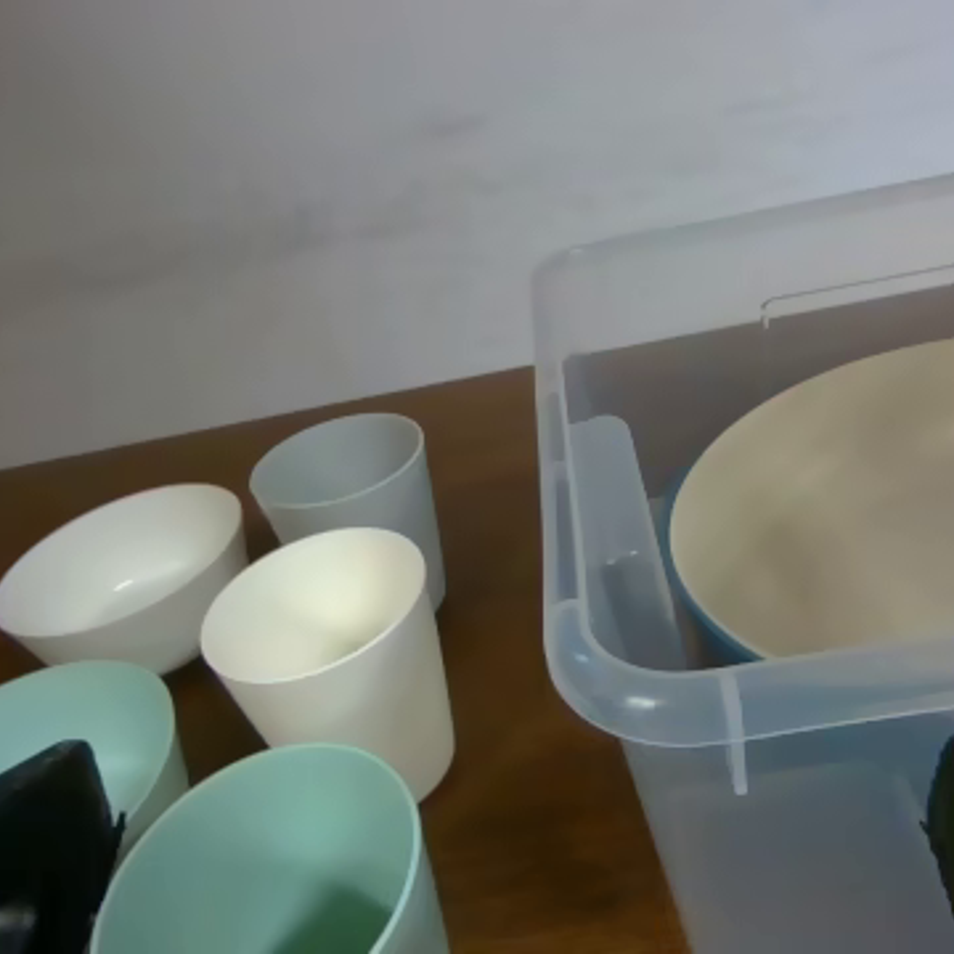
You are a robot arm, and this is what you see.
Input: How far forward, along the gripper's axis, is the teal cup at (276, 862) from the tips of the jaws in inches?
Output: 3.7 inches
Input: Side of the teal cup at (276, 862) with respect to the end effector: left or right?
Output: left
Input: Need the vertical delta between the gripper's pointing axis and the teal cup at (276, 862) in end-effector coordinates. Report lengths in inches.
Output: 5.0 inches down
